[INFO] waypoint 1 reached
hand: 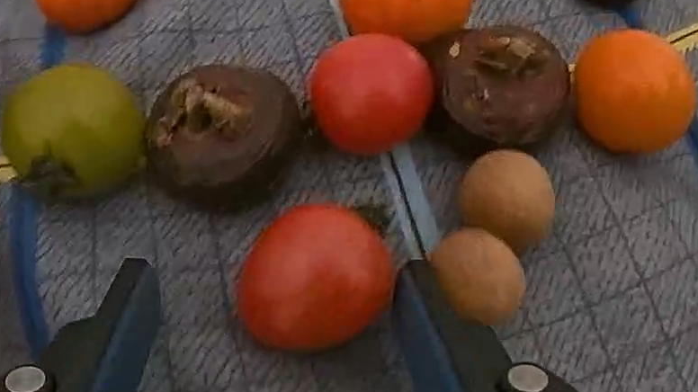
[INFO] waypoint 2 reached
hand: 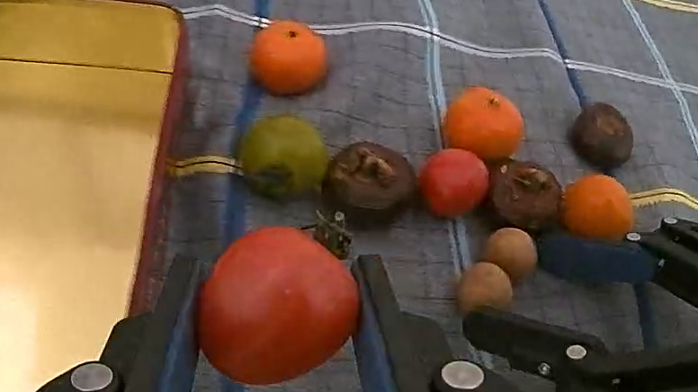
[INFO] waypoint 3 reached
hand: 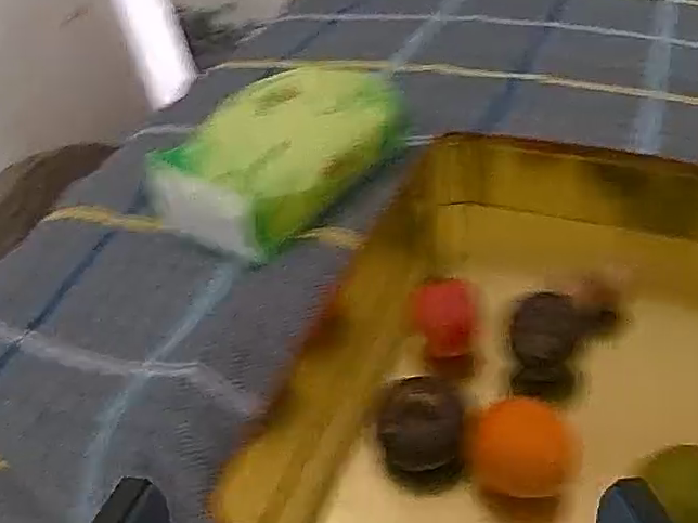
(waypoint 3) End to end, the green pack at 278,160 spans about 16.3 cm.
